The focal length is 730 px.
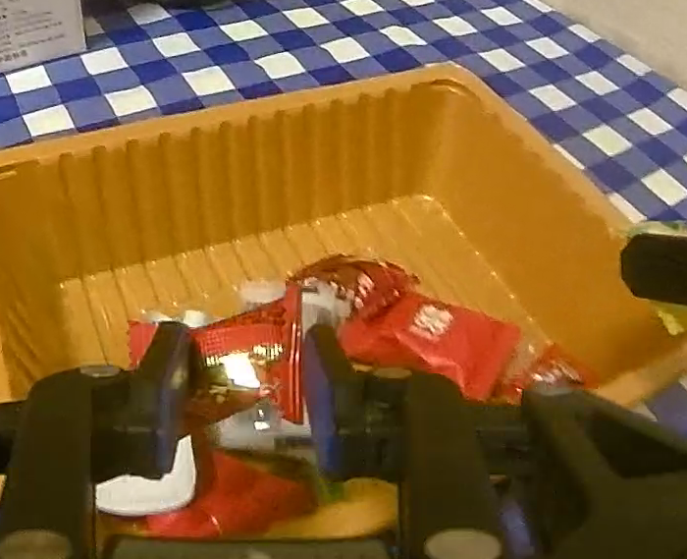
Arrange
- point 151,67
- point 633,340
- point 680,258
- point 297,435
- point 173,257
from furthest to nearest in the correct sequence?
1. point 151,67
2. point 173,257
3. point 633,340
4. point 297,435
5. point 680,258

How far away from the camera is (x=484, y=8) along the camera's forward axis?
23.45 inches

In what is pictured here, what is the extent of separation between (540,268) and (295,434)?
155mm

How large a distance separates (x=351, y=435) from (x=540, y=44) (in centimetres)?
53.0

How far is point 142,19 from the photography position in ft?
1.69

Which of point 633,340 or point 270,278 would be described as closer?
point 633,340

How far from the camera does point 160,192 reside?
13.16 inches

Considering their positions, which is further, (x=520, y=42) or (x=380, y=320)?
(x=520, y=42)

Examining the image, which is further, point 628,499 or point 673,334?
point 673,334

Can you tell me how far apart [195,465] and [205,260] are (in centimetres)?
14.3

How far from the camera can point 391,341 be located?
0.31 m

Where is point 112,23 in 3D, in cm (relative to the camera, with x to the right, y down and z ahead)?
(-17.3, -19.1, 50.7)

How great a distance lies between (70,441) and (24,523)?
18 millimetres

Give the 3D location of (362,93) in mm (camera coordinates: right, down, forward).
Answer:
(10, -93, 361)

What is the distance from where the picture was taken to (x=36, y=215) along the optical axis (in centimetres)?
31.0

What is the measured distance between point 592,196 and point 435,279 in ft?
0.29

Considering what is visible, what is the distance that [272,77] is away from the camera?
0.48m

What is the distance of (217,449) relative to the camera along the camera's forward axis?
26.1 cm

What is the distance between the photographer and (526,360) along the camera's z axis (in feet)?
1.09

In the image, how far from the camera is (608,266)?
315mm

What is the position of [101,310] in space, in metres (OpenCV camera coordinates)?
(-0.111, 0.016, 0.326)

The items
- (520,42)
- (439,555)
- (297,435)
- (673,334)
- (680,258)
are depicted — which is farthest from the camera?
(520,42)

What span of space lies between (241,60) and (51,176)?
0.22 metres
